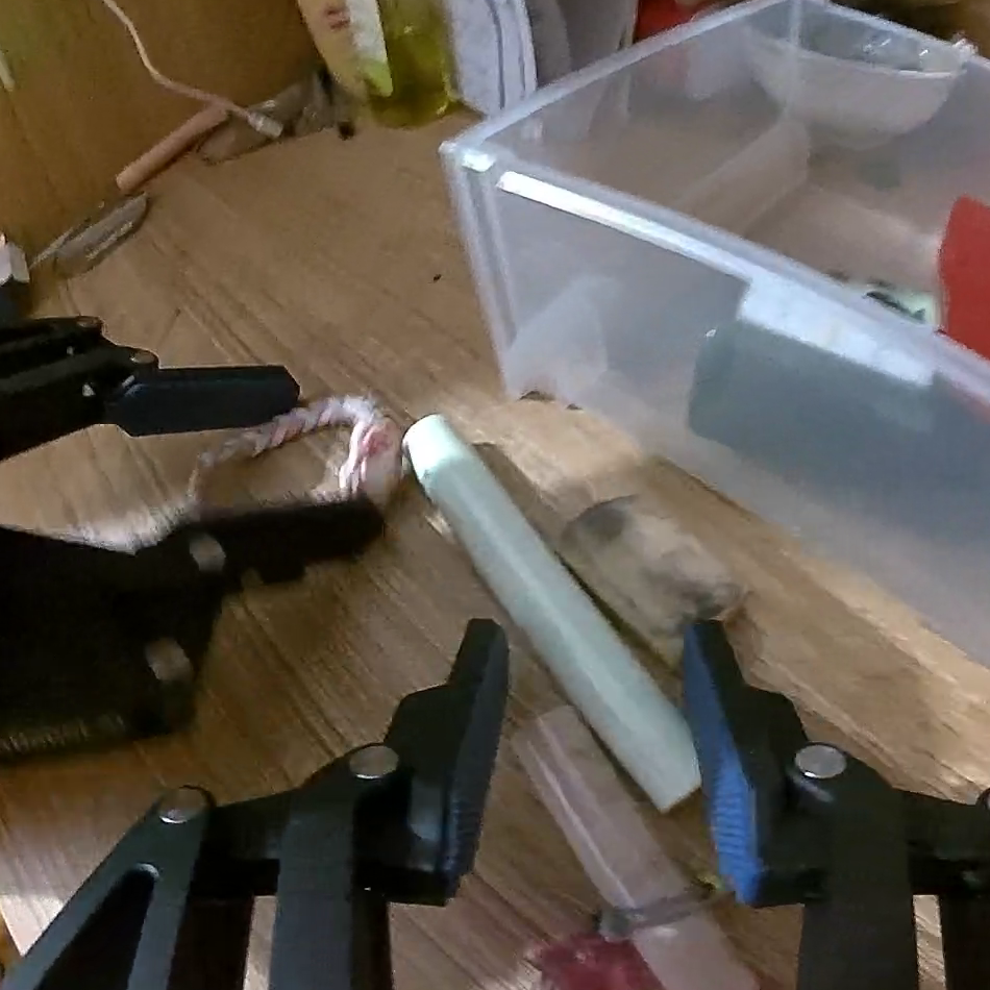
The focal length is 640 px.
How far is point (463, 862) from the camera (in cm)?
6.8
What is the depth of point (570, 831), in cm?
10.9
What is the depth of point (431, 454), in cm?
15.4
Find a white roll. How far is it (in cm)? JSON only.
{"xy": [579, 648], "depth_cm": 12.7}
